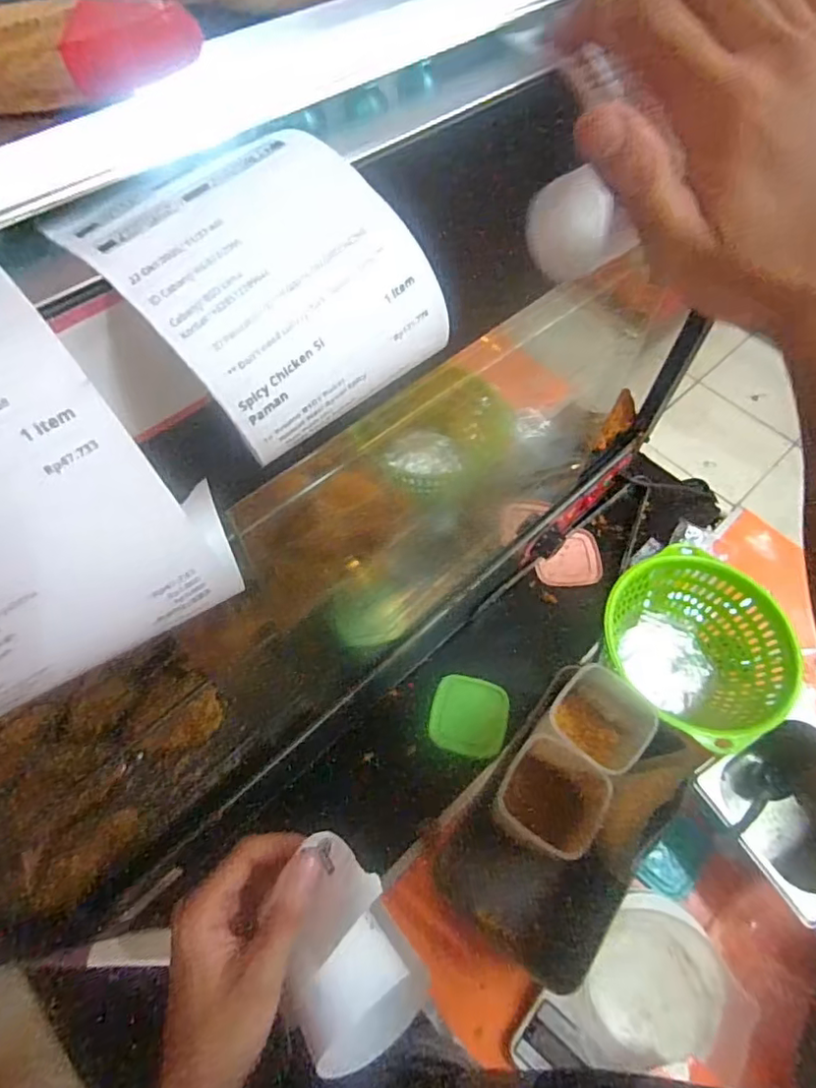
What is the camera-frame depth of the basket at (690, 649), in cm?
70.6
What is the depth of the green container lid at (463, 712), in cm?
72.4
